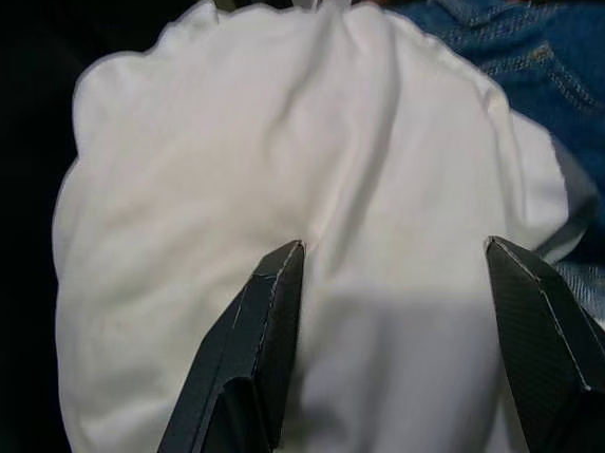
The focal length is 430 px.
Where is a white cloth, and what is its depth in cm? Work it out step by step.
Pixel: (329, 128)
Endpoints: (54, 228), (559, 228)
Span in pixels = 559 - 54 = 505 px
Physical span ≈ 15.4 cm
Depth = focal length * physical span / span in pixels = 430 * 15.4 / 505 = 13.1 cm
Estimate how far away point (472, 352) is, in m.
0.097
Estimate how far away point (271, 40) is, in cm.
15.6
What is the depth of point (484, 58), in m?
0.206
